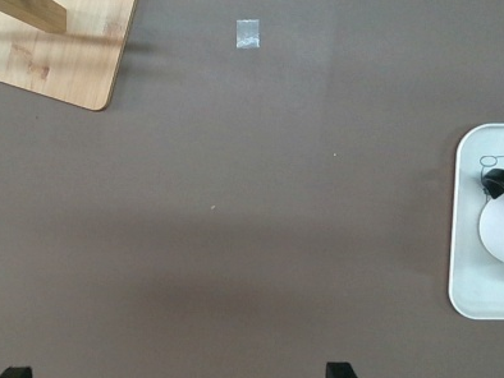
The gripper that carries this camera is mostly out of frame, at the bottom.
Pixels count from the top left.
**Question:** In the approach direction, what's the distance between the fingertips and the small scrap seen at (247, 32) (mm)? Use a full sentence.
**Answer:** The axial distance from the jaws to the small scrap seen at (247, 32) is 385 millimeters.

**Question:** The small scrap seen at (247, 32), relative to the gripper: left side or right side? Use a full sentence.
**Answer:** Compared with the jaws, the small scrap seen at (247, 32) is off to the right.

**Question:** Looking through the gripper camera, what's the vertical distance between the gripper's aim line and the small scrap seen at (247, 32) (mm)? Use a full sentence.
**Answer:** In the wrist camera image, the vertical offset of the small scrap seen at (247, 32) from the gripper's pointing line is 198 millimeters up.

